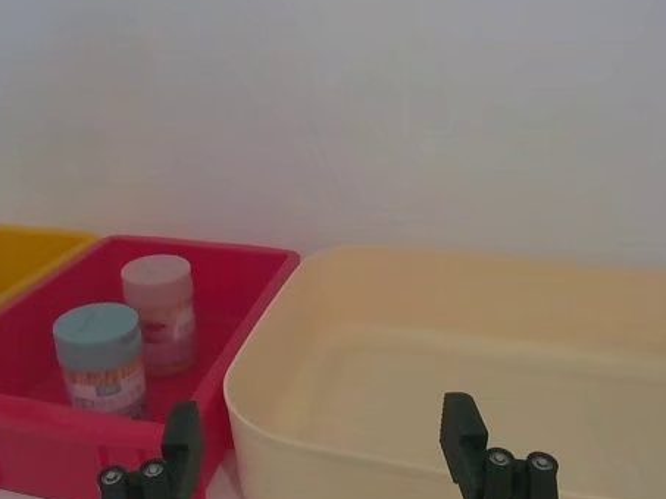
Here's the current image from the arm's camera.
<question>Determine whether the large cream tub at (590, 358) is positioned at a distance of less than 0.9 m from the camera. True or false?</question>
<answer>true</answer>
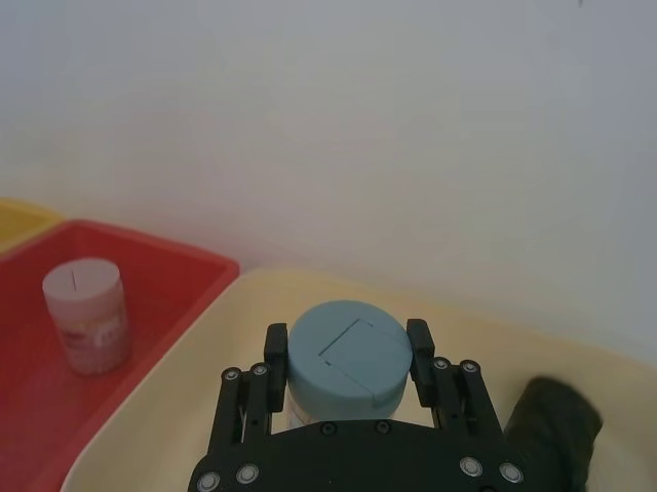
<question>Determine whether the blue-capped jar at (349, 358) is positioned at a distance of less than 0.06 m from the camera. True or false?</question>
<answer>false</answer>
